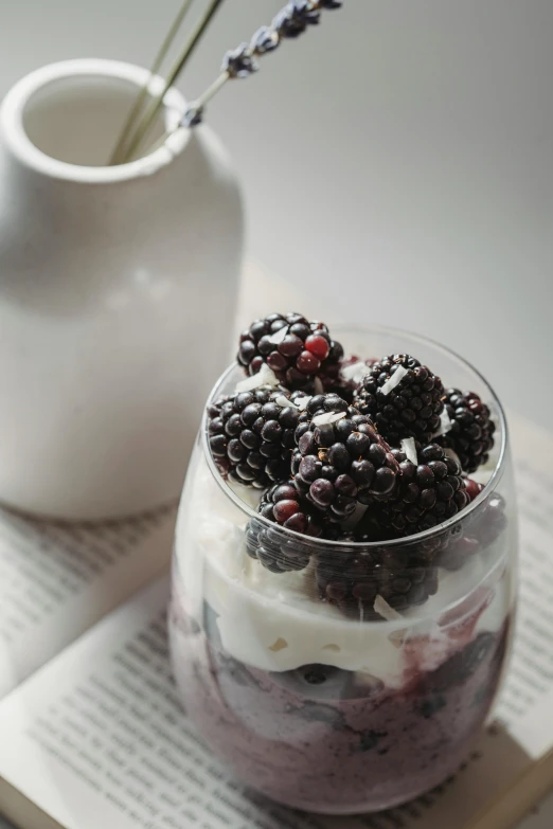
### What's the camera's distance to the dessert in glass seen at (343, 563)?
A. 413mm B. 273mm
A

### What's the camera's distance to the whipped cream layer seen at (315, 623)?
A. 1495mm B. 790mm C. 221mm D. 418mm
D

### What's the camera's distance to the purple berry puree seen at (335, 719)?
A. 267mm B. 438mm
B

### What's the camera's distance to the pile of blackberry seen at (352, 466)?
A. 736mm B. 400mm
B

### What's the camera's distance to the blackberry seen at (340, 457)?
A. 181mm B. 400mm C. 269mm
B

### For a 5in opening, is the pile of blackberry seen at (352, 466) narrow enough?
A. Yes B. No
A

